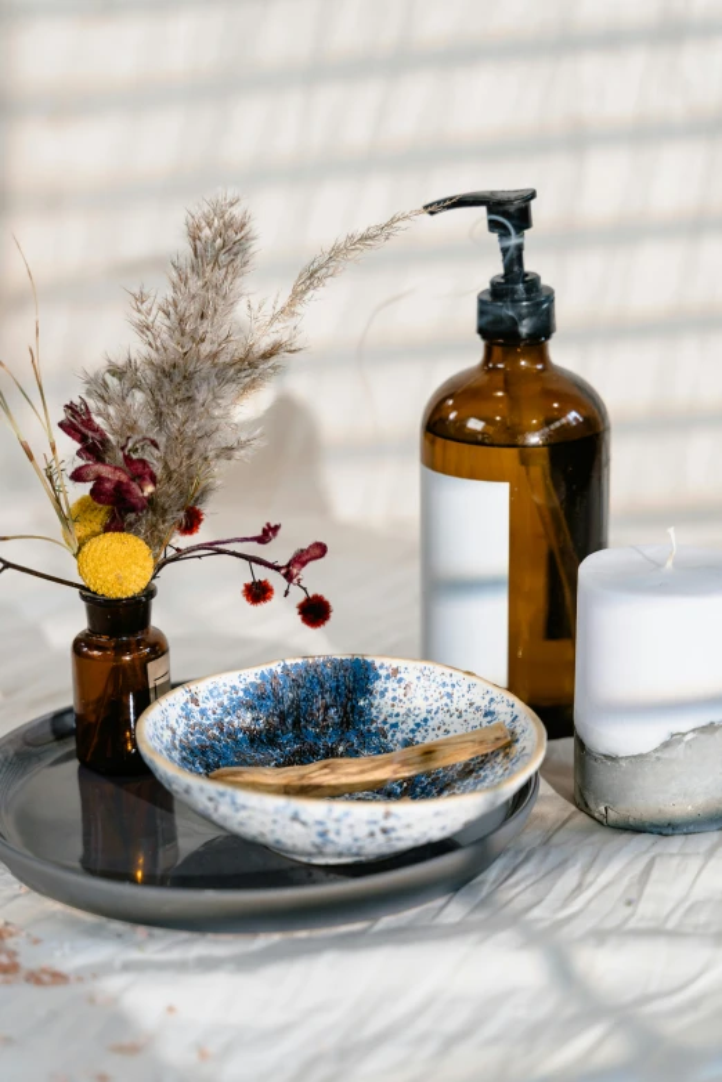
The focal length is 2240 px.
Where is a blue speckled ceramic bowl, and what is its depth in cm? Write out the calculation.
Location: (328, 730)
Edges: (140, 746), (541, 755)
Size in pixels = √((541 - 140)² + (755 - 746)²) = 401 px
Real size ≈ 14.8 cm
Depth = focal length × real size / size in pixels = 2240 × 14.8 / 401 = 82.7 cm
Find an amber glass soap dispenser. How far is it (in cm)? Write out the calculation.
Location: (509, 487)
Edges: (509, 192), (551, 735)
Size in pixels = √((551 - 509)² + (735 - 192)²) = 545 px
Real size ≈ 21.6 cm
Depth = focal length × real size / size in pixels = 2240 × 21.6 / 545 = 88.8 cm
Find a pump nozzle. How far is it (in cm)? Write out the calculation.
Location: (515, 283)
Edges: (488, 192), (526, 337)
Size in pixels = √((526 - 488)² + (337 - 192)²) = 150 px
Real size ≈ 5.8 cm
Depth = focal length × real size / size in pixels = 2240 × 5.8 / 150 = 86.6 cm
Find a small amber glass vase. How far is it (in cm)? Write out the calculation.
Location: (116, 680)
Edges: (107, 773), (125, 597)
Size in pixels = √((125 - 107)² + (773 - 597)²) = 177 px
Real size ≈ 6.7 cm
Depth = focal length × real size / size in pixels = 2240 × 6.7 / 177 = 84.8 cm
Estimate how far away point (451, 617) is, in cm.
89.7
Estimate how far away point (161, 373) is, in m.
0.824
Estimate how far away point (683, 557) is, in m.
0.839
